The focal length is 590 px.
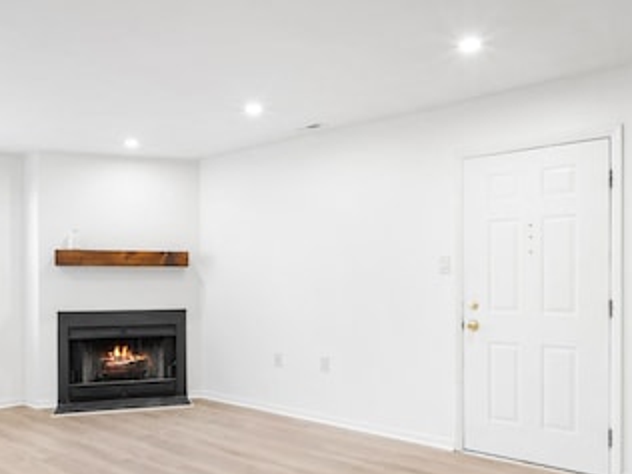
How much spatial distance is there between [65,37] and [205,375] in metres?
3.89

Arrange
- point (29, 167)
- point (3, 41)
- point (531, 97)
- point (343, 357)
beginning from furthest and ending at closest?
point (29, 167), point (343, 357), point (531, 97), point (3, 41)

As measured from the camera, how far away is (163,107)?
4496mm

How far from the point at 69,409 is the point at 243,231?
2.39 metres

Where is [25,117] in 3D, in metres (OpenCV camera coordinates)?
(-2.27, -0.92, 4.68)

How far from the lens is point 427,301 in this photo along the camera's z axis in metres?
4.48

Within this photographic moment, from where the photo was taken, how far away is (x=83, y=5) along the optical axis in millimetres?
2890

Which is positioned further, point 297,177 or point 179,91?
point 297,177

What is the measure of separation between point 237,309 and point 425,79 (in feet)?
9.97

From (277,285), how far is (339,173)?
1.23m

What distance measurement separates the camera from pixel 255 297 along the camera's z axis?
18.9 feet

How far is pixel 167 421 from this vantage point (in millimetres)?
5116

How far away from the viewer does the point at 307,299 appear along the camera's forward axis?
5.30 m

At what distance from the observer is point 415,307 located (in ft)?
14.9

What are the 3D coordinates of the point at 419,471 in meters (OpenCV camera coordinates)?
(0.68, 1.55, 3.75)

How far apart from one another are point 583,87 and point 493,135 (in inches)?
24.5

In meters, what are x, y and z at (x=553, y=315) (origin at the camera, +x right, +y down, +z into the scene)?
(1.55, 0.52, 3.86)

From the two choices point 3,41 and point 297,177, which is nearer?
point 3,41

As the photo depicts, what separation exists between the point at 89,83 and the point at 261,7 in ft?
5.22

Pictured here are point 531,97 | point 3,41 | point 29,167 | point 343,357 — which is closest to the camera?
point 3,41

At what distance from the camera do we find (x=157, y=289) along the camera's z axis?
612 centimetres

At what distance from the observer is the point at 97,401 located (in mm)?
5690

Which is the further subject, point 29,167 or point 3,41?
point 29,167
